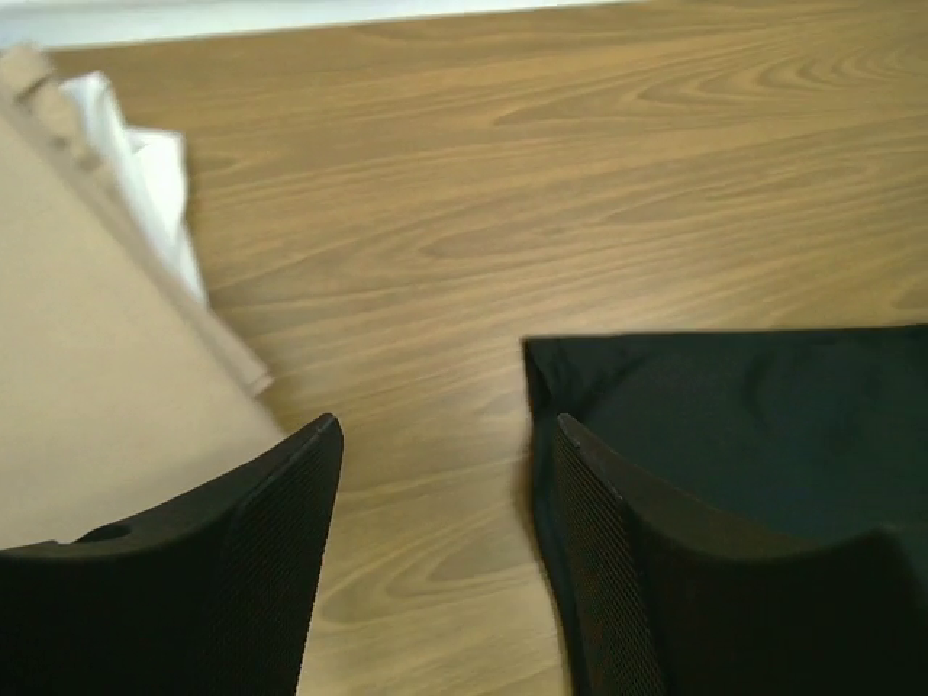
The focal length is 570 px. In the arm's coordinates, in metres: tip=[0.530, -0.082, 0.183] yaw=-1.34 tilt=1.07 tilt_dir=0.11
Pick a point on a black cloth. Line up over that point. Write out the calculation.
Black cloth: at (793, 431)
Spot straight below the gripper: (392, 444)
Gap right in the image ~ 0.241 m
Gap up in the image ~ 0.007 m
Image right, in the arm's axes = (cos(yaw), sin(yaw)) = (cos(-1.34), sin(-1.34)) = (0.229, -0.973)
Image up, in the arm's axes = (-sin(yaw), cos(yaw)) = (0.973, 0.229)
Move = gap right * image right + gap up * image up = 0.241 * (0.229, -0.973) + 0.007 * (0.973, 0.229) = (0.062, -0.233) m
Goal = tip + move = (0.530, -0.082) + (0.062, -0.233) = (0.592, -0.315) m
Distance to move = sqrt(0.062**2 + (-0.233)**2) = 0.241 m
Already lined up (within 0.02 m)? 0.241 >= 0.02, so no
